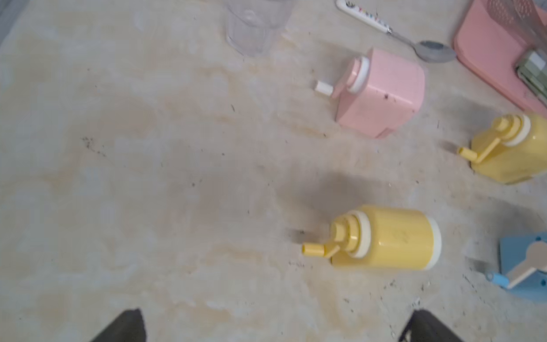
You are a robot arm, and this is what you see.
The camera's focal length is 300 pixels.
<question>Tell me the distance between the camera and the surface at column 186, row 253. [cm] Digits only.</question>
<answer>26.1</answer>
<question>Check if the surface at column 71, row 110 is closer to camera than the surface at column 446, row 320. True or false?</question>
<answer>true</answer>
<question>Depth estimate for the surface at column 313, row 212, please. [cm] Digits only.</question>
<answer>30.3</answer>
